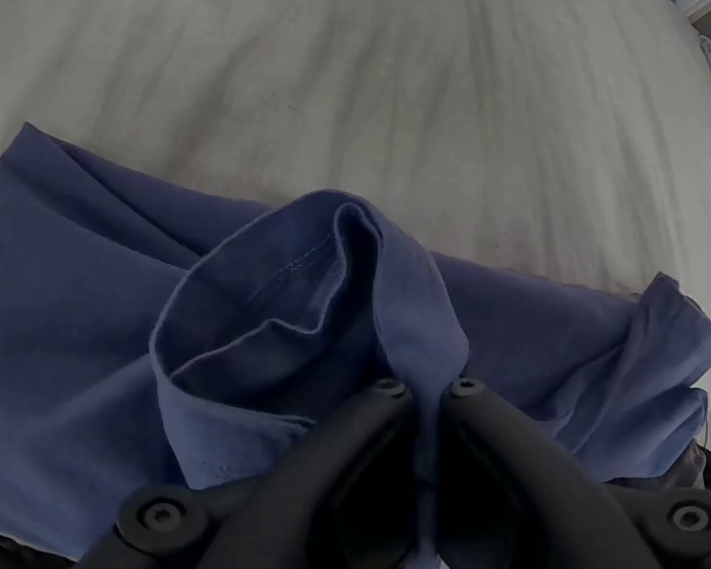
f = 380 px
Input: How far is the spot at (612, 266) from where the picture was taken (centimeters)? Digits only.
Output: 23.9
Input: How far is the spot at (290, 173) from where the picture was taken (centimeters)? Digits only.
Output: 15.5
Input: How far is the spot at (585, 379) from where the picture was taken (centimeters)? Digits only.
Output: 17.5
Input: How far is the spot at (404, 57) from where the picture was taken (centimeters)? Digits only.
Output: 18.6
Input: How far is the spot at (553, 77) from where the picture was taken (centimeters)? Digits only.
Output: 24.5
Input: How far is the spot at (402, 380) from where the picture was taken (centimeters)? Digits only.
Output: 10.7
